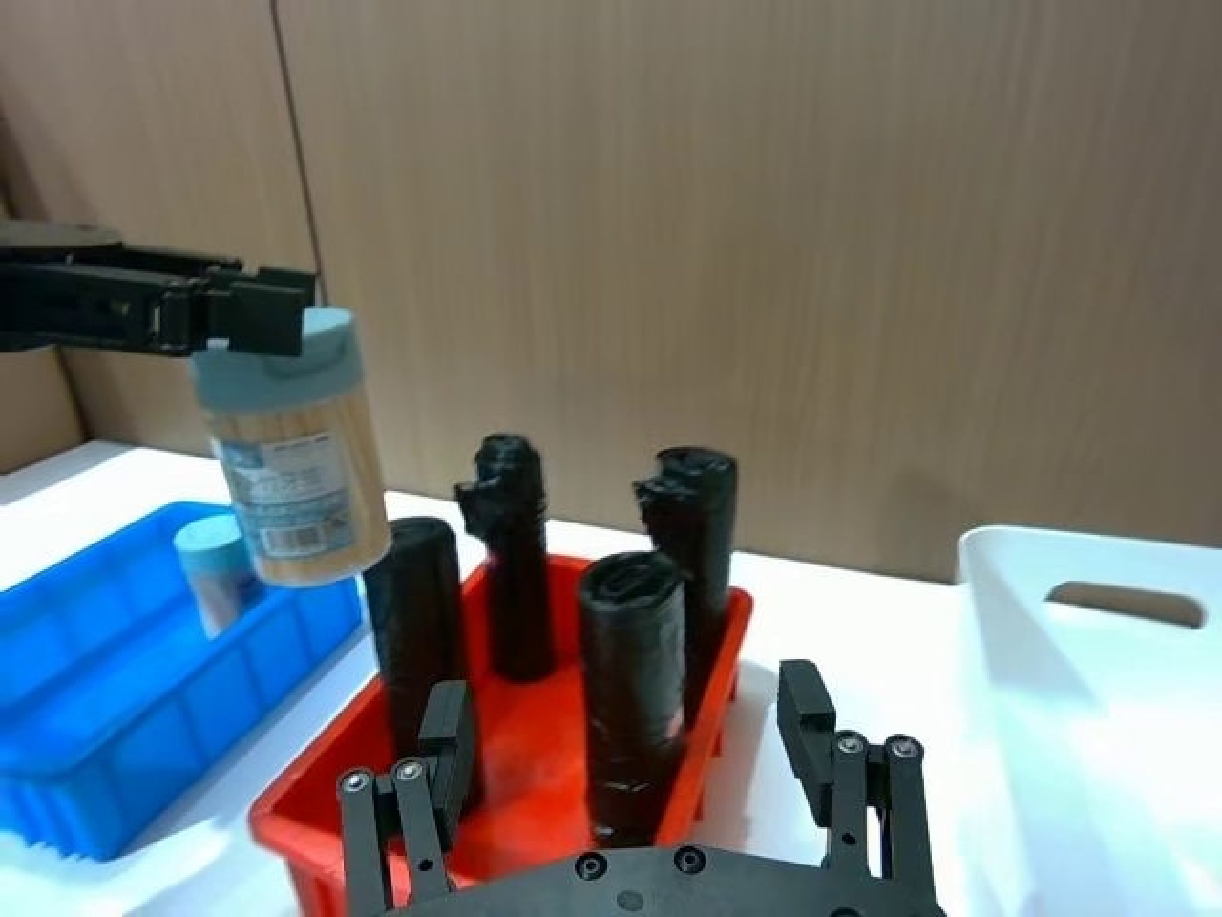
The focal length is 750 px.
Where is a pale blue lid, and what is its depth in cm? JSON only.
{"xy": [235, 383], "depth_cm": 21.0}
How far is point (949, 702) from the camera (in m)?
0.47
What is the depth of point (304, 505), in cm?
22.8
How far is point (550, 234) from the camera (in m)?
0.59
